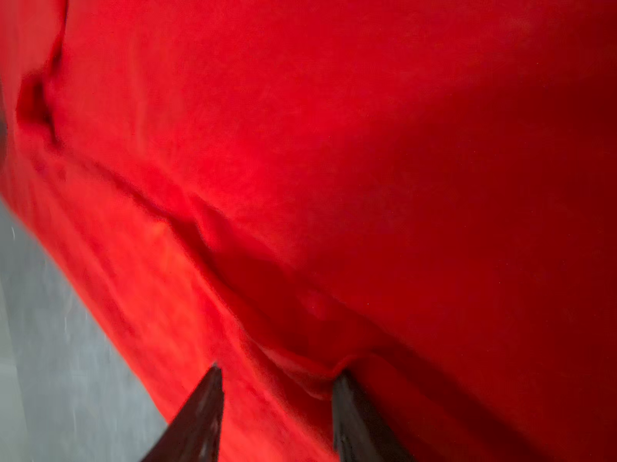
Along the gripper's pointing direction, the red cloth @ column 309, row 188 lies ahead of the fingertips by 2.7 cm.
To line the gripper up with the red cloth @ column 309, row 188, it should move 1.1 cm right and 5.9 cm up.
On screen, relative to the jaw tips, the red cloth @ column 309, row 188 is higher.
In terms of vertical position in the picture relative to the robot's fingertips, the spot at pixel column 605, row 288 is further up.
